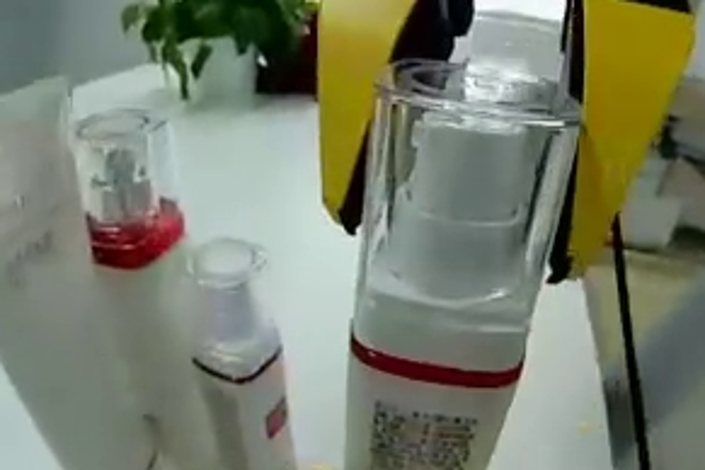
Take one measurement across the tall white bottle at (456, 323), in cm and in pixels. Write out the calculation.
Actual span ≈ 2.6 cm
Edges: (357, 306), (527, 336)
Span in the image = √((527 − 357)² + (336 − 306)²) = 173 px
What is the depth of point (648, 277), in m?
1.935
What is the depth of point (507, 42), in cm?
212.9
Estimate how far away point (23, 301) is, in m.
0.117
